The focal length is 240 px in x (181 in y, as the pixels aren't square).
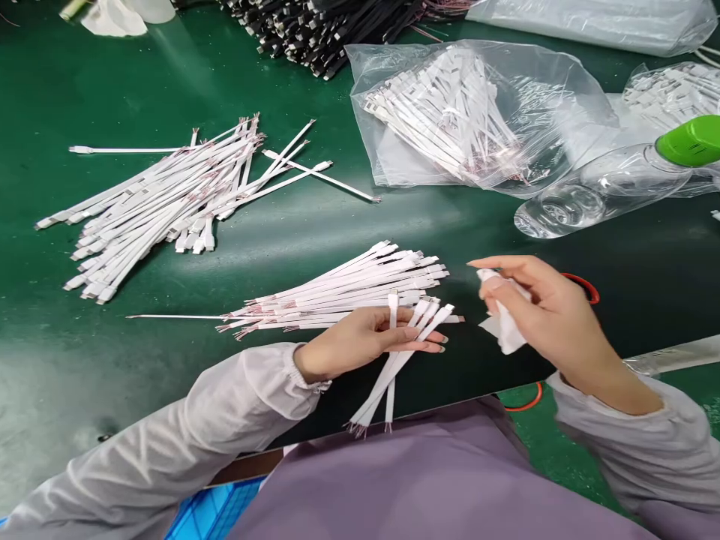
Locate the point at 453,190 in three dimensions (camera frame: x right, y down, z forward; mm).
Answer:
(134, -152, 349)

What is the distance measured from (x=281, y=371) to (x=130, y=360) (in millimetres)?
205

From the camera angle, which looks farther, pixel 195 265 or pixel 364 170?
pixel 364 170

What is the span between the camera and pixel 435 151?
313 millimetres

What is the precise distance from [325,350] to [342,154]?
1.119 ft

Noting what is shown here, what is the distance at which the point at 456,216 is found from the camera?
347 mm

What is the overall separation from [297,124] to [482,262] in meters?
0.368

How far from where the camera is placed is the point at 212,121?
341mm

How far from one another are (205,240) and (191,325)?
0.437 ft

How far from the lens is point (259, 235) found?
0.296 meters

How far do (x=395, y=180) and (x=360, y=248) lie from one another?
13.3 centimetres

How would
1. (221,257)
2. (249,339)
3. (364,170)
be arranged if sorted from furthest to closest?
(364,170) > (221,257) > (249,339)

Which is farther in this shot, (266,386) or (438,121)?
(438,121)

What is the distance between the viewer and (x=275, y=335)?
26.2 centimetres

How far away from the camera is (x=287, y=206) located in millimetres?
310

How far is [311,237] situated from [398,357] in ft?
0.685

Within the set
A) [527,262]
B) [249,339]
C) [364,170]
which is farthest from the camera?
[364,170]

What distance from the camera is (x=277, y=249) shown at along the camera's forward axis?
11.53 inches

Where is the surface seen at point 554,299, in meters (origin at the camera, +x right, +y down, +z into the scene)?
(0.149, 0.030, 0.188)

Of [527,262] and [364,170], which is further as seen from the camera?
[364,170]

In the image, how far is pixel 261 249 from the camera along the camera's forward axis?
292 millimetres

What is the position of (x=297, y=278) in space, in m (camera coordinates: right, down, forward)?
(-0.076, 0.014, 0.285)

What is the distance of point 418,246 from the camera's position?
302 millimetres
